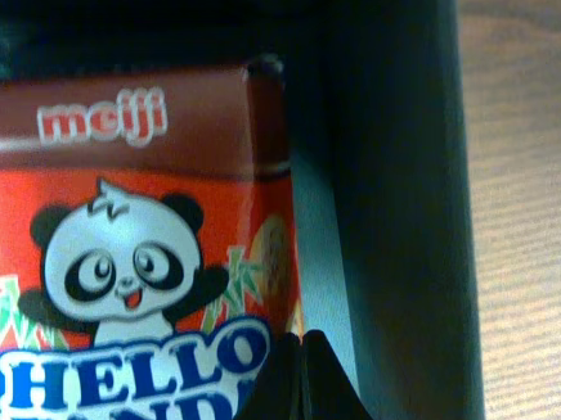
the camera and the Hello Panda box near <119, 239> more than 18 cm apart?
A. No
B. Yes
A.
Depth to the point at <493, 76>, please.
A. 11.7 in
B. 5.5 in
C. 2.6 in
B.
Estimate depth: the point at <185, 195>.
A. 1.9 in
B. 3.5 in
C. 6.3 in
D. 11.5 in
B.
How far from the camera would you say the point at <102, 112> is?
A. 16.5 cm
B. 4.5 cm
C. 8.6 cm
C.
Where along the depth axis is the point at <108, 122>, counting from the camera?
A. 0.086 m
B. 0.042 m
A.
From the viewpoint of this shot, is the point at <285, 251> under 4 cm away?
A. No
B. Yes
A.
